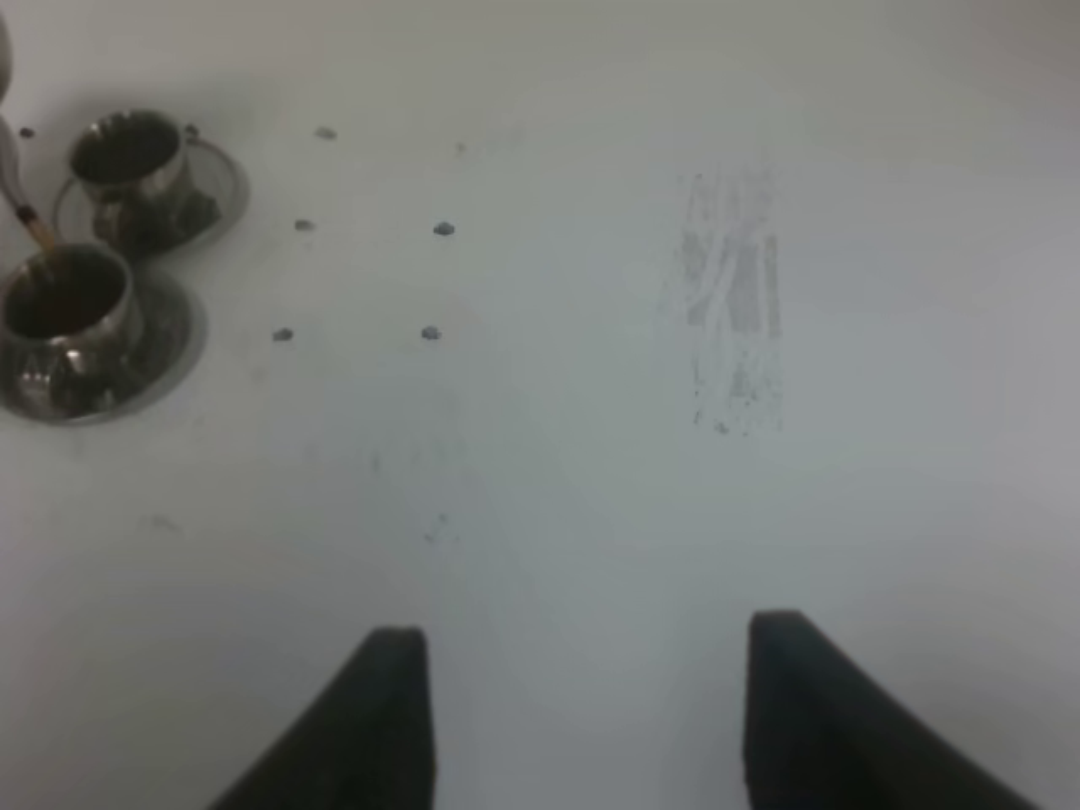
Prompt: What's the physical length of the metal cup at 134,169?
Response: 2.9 in

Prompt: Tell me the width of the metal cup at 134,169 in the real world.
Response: 1.9 in

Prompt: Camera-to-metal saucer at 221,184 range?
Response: 20.8 in

